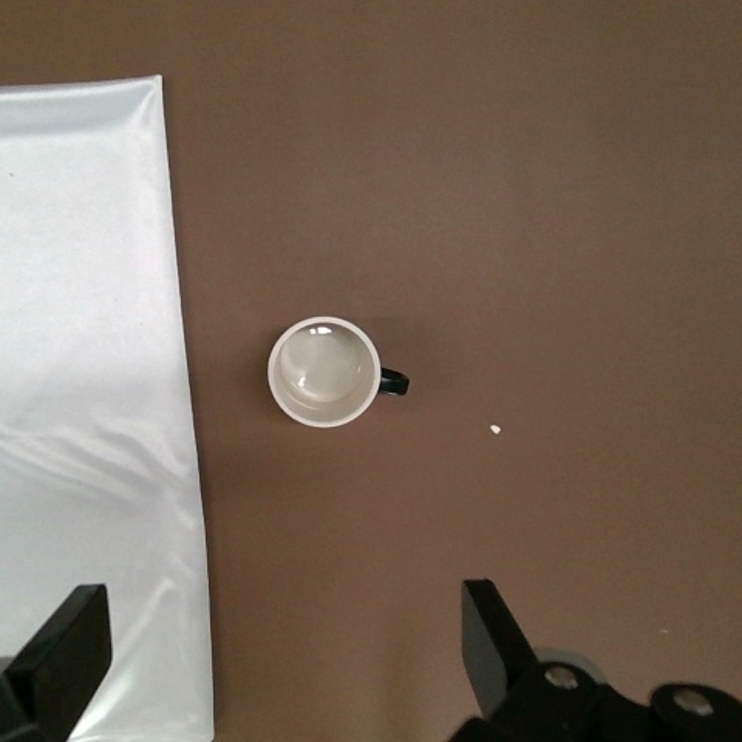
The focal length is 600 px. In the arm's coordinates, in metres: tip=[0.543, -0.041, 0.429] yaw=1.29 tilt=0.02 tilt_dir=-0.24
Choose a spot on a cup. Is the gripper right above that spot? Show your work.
Cup: pixel (328, 374)
Going straight down, the gripper lands at: (311, 377)
Error right in the image ≈ 0.017 m
Error up in the image ≈ 0.002 m
Image right, in the arm's axes = (cos(yaw), sin(yaw)) = (cos(1.29), sin(1.29)) = (0.277, 0.961)
Image up, in the arm's axes = (-sin(yaw), cos(yaw)) = (-0.961, 0.277)
Move = error right × image right + error up × image up = 0.017 × (0.277, 0.961) + 0.002 × (-0.961, 0.277) = (0.003, 0.017) m
New position = tip + move = (0.543, -0.041) + (0.003, 0.017) = (0.546, -0.024) m
Distance to move = √(0.003² + 0.017²) = 0.017 m
Lined up (within 0.02 m)? 0.017 < 0.02, so yes
